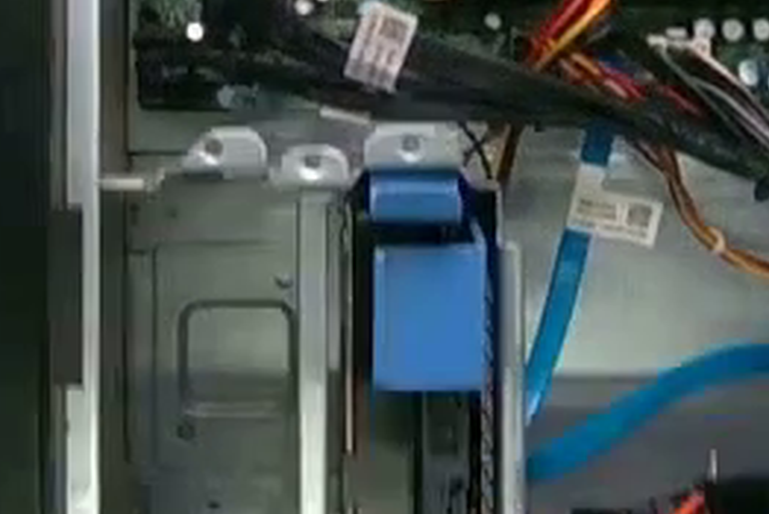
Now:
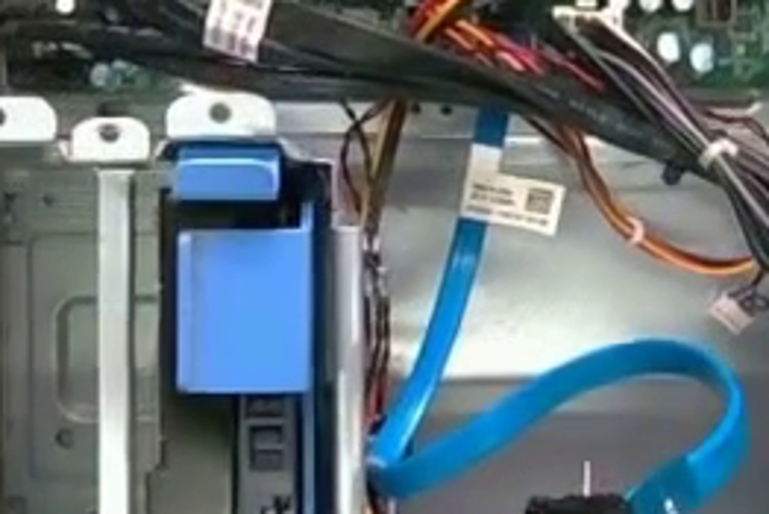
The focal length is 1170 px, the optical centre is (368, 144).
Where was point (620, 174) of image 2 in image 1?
[703, 189]
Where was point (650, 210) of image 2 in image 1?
[729, 222]
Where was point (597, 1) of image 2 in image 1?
[685, 30]
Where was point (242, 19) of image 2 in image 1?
[383, 51]
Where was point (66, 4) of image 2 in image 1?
[195, 31]
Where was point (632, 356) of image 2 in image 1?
[748, 358]
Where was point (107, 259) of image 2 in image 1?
[306, 272]
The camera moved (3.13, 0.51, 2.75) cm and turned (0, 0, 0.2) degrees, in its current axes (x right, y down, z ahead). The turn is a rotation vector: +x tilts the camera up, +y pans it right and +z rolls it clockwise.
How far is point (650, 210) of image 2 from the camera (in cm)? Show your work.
Match in image 1: (729, 222)
Lens distortion: small
With the camera's turn undone = (729, 222) rotated by (0, 0, -0.2) degrees = (729, 221)
Shift in x = 729 − 650 = 79 px
Pixels from centre = 729 − 368 = 361 px
Depth = (focal length × move right − pixels from centre × move ahead) ÷ shift = (1170 × 3.13 − 361 × 2.75) ÷ 79 = (3662.1 − 992.75) ÷ 79 = 2669.35 ÷ 79 = 33.8 cm
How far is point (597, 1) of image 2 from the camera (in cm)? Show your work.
Match in image 1: (685, 30)
Lens distortion: small
With the camera's turn undone = (685, 30) rotated by (0, 0, -0.2) degrees = (685, 29)
Shift in x = 685 − 597 = 88 px
Pixels from centre = 685 − 368 = 317 px
Depth = (focal length × move right − pixels from centre × move ahead) ÷ shift = (1170 × 3.13 − 317 × 2.75) ÷ 88 = (3662.1 − 871.75) ÷ 88 = 2790.35 ÷ 88 = 31.7 cm
